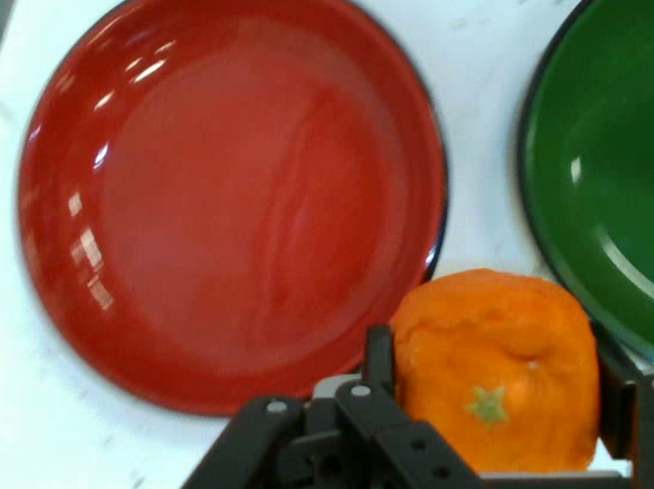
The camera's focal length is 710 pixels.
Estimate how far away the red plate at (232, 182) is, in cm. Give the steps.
Physical size ≈ 23.4 cm
Edges: (90, 363), (366, 15)
Size in the image = √((366 − 90)² + (363 − 15)²) = 444 px
Distance from the camera = focal length × physical size ÷ size in the image = 710 × 23.4 ÷ 444 = 37.4 cm
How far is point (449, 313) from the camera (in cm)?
16.4
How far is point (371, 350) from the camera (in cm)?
16.2
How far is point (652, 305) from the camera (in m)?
0.343
